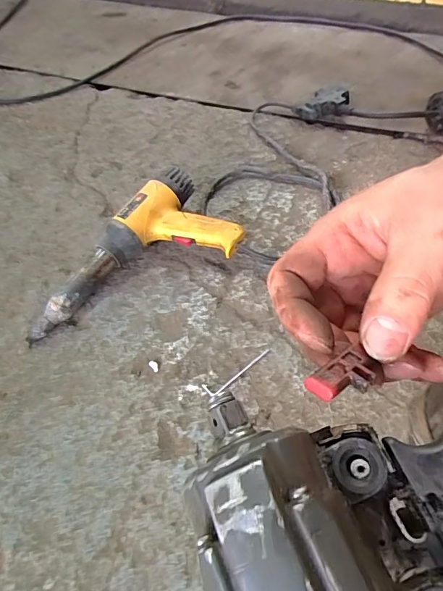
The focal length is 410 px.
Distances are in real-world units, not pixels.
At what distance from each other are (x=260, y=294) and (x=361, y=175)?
0.975 ft

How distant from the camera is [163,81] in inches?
34.97

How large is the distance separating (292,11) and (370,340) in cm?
111.6

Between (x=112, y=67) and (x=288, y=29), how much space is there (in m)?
0.43

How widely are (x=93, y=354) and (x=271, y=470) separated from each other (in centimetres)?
38.2

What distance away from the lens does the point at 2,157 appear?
2.459 feet

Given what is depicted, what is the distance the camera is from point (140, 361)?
1.548ft

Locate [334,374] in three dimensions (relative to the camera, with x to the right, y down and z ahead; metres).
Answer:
(0.046, 0.032, 0.165)

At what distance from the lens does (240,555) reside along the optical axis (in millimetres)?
121

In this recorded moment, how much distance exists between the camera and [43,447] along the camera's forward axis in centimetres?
41.5

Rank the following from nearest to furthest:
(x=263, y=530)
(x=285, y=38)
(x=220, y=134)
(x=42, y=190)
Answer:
(x=263, y=530) → (x=42, y=190) → (x=220, y=134) → (x=285, y=38)

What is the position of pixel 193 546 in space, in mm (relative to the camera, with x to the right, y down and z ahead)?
(-25, 222, 360)

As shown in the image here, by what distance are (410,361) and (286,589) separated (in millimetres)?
107

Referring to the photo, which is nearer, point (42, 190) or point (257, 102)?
point (42, 190)

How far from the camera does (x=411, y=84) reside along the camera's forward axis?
2.540ft

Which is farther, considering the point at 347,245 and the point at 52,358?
the point at 52,358

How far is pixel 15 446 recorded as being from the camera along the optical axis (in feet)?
1.37

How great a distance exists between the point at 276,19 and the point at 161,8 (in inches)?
13.44

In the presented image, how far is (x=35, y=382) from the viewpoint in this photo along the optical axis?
1.515ft

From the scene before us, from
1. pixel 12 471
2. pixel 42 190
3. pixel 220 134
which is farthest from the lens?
pixel 220 134

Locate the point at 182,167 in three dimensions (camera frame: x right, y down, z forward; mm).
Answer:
(-67, -220, 700)

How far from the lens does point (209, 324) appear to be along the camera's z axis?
497 millimetres

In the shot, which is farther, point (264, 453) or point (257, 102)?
point (257, 102)
